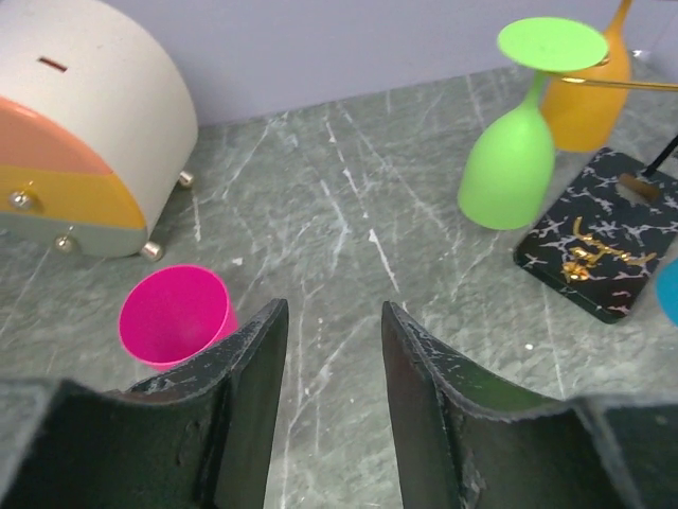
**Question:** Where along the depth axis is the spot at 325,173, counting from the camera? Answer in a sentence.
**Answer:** I'd estimate 0.613 metres.

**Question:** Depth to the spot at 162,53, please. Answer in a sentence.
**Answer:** Its depth is about 0.446 metres.

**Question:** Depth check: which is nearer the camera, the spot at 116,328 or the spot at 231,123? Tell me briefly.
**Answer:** Should be the spot at 116,328.

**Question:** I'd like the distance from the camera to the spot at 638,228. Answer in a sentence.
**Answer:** That's 0.529 metres.

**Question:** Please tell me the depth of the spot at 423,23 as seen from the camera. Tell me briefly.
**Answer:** Roughly 0.635 metres from the viewpoint.

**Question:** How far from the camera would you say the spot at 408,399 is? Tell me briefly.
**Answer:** Around 0.105 metres.

